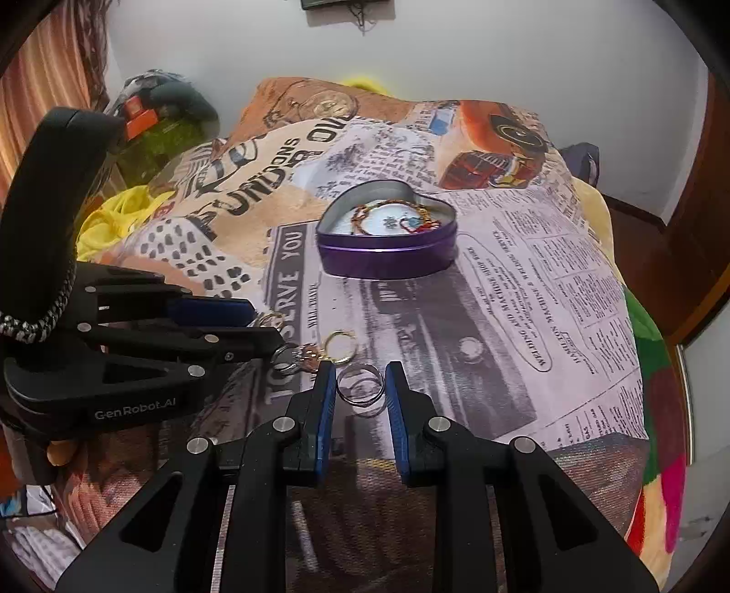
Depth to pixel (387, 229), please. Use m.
Roughly 0.20 meters.
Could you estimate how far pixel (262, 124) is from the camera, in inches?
Maybe 20 inches.
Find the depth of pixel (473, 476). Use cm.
Maybe 6 centimeters.
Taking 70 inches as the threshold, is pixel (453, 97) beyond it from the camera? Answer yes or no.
no
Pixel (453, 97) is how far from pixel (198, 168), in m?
roughly 1.17 meters
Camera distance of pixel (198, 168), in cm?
Its depth is about 84 centimeters.
